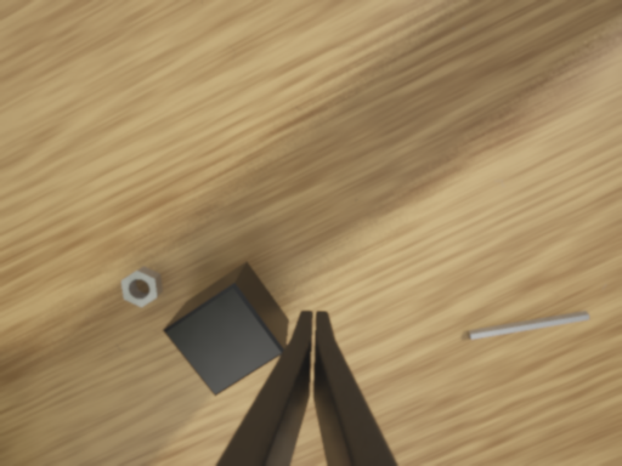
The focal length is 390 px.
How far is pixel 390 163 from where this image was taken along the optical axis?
0.616ft

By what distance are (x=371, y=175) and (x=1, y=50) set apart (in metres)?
0.177

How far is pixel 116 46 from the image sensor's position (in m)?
0.176

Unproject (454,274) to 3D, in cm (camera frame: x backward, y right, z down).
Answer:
(-19.9, 7.3, 2.1)

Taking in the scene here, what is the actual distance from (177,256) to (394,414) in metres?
0.143

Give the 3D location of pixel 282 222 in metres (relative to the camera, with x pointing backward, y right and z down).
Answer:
(-0.192, -0.014, -0.005)

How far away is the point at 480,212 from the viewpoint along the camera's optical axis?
0.633 ft

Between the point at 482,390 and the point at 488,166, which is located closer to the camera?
the point at 488,166

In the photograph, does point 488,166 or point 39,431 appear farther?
point 39,431

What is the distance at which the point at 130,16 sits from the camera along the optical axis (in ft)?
0.571

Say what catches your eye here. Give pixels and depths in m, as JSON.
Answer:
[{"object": "block", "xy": [230, 329], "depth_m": 0.163}, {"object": "nut", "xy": [136, 293], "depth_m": 0.194}]

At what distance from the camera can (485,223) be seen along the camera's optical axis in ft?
0.637

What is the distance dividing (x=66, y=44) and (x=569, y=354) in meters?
0.291

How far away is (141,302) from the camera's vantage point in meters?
0.190

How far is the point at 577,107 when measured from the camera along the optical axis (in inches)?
7.26

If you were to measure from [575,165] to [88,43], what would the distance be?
0.769 ft

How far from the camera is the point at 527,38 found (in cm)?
17.8
